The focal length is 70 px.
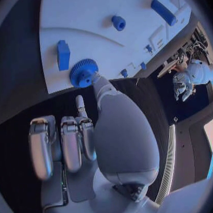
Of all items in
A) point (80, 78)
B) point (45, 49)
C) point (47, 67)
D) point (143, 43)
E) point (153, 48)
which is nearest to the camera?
point (45, 49)

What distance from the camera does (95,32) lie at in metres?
0.067

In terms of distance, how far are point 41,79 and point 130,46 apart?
0.627 ft

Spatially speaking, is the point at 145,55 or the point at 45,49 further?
the point at 145,55

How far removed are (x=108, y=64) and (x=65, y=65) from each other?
4.66 inches

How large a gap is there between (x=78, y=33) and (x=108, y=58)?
8.8 centimetres

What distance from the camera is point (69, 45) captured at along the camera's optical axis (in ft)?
0.234

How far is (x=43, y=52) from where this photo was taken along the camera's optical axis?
2.10 inches

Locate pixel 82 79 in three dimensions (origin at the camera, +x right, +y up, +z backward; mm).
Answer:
(-42, 39, -114)

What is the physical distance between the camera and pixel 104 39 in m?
0.096

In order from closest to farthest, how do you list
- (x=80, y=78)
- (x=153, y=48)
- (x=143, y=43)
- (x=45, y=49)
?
(x=45, y=49), (x=80, y=78), (x=143, y=43), (x=153, y=48)

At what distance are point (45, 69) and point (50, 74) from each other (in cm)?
1.4

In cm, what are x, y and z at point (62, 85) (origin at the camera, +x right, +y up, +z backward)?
(-9.2, 3.6, -12.7)

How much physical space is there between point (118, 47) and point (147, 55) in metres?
0.180

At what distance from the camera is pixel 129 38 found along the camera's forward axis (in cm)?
11.4

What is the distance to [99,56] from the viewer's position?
12.2 centimetres

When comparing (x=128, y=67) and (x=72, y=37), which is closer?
(x=72, y=37)

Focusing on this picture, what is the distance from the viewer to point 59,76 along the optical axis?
10.2 centimetres

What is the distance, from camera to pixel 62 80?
11.4cm

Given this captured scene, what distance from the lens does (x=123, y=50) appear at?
144mm

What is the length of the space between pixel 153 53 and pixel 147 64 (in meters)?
0.086

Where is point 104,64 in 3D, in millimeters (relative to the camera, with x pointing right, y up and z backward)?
(-5, 78, -151)

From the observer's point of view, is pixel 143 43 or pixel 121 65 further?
pixel 121 65
